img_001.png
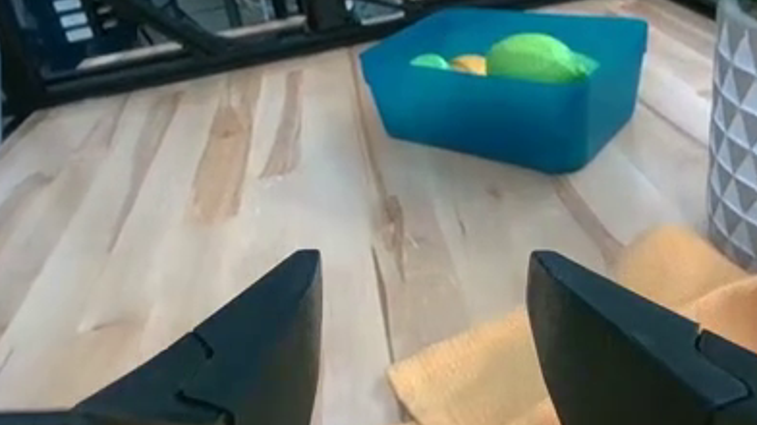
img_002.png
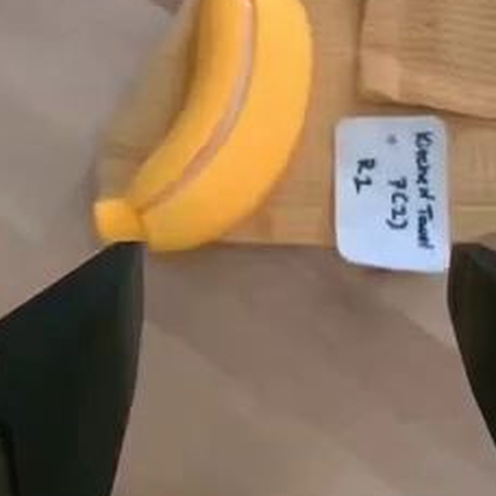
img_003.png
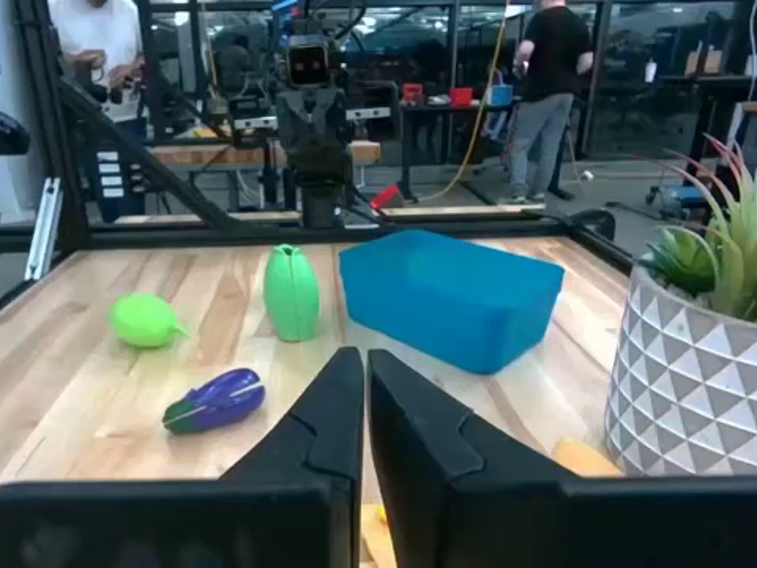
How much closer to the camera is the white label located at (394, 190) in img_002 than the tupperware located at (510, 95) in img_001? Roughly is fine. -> 181 mm
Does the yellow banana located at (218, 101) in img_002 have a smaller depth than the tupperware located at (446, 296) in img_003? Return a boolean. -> true
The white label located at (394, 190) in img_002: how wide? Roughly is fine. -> 35 mm
